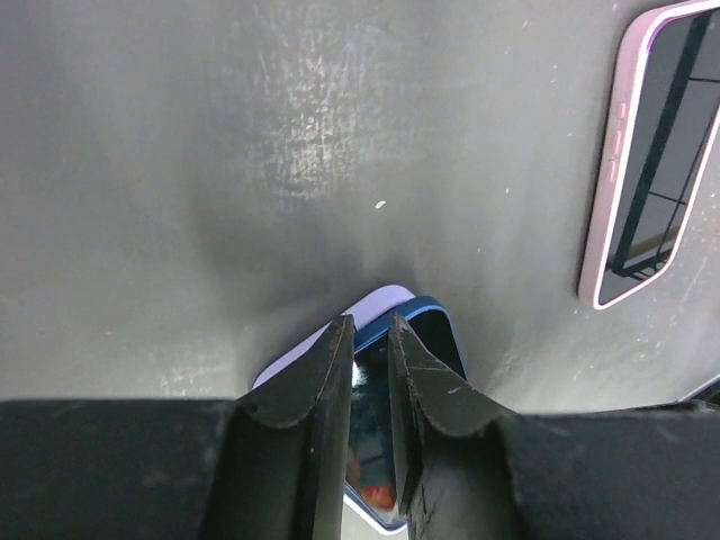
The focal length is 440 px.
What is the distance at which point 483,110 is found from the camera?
160mm

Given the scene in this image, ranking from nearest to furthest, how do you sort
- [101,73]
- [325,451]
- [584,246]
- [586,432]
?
[586,432]
[325,451]
[101,73]
[584,246]

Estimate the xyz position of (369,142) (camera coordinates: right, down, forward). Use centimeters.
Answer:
(0.1, -4.2, 14.2)

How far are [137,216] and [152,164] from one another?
0.015m

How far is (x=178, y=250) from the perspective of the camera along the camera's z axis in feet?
0.414

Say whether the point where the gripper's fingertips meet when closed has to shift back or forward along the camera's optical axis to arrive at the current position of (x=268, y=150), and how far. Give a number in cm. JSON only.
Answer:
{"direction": "back", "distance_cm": 2.2}

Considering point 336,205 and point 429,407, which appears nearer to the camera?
point 429,407

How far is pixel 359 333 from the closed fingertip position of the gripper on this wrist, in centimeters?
1.0

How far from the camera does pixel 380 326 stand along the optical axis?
0.515 feet

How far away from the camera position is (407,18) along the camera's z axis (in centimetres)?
13.0

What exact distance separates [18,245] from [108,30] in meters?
0.055

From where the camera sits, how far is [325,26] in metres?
0.119

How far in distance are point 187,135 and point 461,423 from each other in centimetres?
10.5

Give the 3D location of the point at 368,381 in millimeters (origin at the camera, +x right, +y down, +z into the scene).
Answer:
(1, 41, 161)

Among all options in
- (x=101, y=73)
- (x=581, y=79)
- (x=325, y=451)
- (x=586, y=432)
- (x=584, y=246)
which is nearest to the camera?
(x=586, y=432)

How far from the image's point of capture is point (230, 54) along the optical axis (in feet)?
0.364

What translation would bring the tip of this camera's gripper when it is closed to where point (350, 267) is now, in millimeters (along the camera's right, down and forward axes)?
(-7, -20, 12)

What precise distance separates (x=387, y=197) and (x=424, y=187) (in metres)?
0.016

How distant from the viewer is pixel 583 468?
0.100 feet

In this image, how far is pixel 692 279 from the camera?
1.097 feet

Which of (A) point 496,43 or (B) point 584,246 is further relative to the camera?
(B) point 584,246

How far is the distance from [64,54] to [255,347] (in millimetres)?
99

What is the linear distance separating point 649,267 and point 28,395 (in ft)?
0.991

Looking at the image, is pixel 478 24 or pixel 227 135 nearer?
pixel 227 135

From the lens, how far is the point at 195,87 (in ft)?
0.361

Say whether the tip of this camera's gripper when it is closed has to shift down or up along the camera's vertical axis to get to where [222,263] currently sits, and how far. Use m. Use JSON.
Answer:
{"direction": "up", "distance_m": 0.021}

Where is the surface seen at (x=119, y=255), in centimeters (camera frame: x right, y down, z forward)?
(-6.7, -0.4, 11.9)
